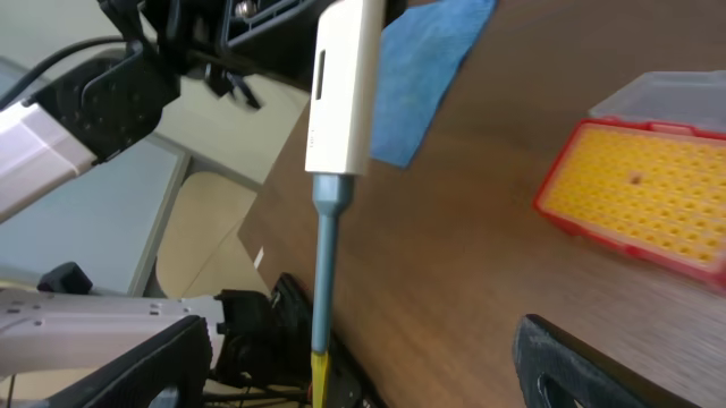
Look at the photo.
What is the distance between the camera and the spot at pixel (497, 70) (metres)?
0.482
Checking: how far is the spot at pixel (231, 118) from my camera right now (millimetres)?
1674
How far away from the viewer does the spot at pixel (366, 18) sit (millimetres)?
147
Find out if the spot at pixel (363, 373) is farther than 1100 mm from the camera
no
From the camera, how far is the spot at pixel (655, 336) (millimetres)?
259
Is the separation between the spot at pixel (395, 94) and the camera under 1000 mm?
yes
